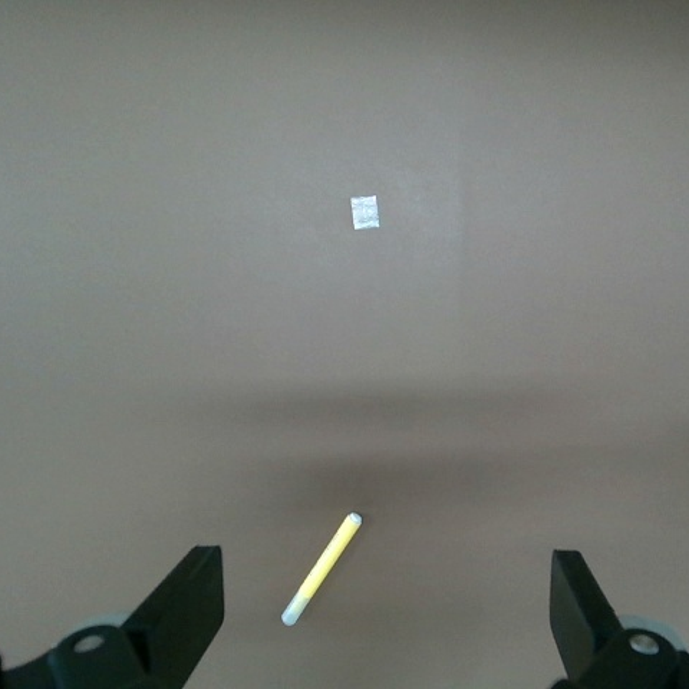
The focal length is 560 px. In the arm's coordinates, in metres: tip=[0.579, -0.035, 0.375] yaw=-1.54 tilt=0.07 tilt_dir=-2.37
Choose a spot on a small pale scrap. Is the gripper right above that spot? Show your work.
Small pale scrap: at (366, 218)
Where the gripper would land: (394, 360)
Offset right in the picture ≈ -0.023 m
Offset up in the picture ≈ 0.135 m
Picture right, in the arm's axes = (cos(yaw), sin(yaw)) = (cos(-1.54), sin(-1.54)) = (0.031, -1.000)
Picture up, in the arm's axes = (-sin(yaw), cos(yaw)) = (1.000, 0.031)
Move = offset right · picture right + offset up · picture up = -0.023 · (0.031, -1.000) + 0.135 · (1.000, 0.031) = (0.134, 0.027) m
Target = tip + move = (0.579, -0.035) + (0.134, 0.027) = (0.713, -0.008) m
Distance to move = √(0.134² + 0.027²) = 0.137 m
Lined up (within 0.02 m)? 0.137 ≥ 0.02, so no
